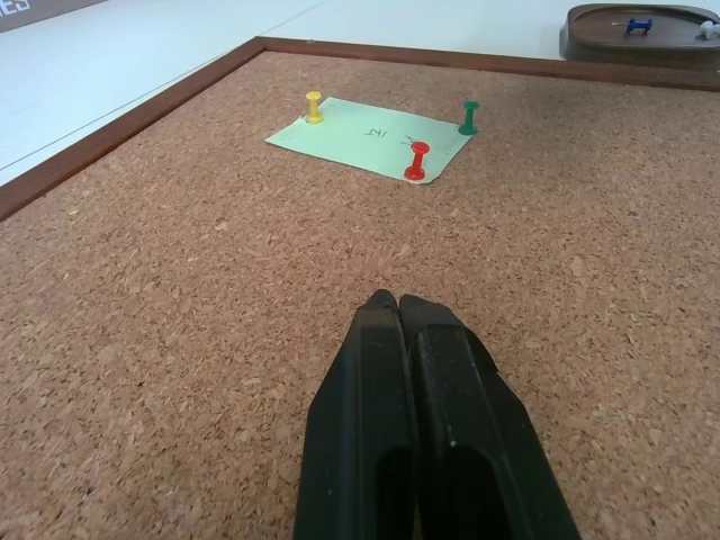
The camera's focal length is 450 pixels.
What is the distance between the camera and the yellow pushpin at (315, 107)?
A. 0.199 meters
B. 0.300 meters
A. 0.199 meters
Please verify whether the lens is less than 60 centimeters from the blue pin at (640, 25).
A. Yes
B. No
A. Yes
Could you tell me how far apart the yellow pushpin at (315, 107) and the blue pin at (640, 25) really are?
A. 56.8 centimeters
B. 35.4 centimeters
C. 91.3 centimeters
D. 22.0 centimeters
D. 22.0 centimeters
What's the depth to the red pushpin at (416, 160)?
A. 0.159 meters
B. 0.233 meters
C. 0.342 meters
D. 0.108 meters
A. 0.159 meters
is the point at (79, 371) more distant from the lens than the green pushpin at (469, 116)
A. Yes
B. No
B. No
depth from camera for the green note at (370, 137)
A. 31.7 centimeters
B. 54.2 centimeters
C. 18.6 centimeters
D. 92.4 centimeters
C. 18.6 centimeters
